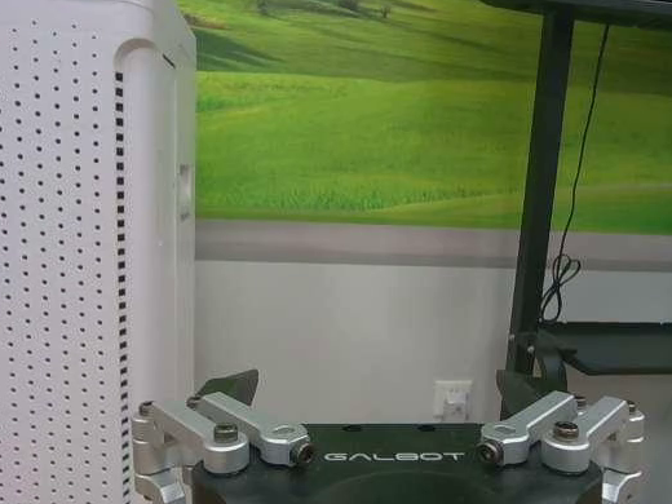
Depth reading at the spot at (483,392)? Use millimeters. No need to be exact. ~1130 mm
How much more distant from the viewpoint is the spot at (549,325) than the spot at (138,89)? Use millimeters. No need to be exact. ~557 mm
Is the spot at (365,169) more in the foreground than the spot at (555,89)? nope
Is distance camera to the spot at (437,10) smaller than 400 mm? nope
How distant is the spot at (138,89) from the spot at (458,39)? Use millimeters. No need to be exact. ~724 mm
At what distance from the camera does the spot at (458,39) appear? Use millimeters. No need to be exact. ~1013 mm
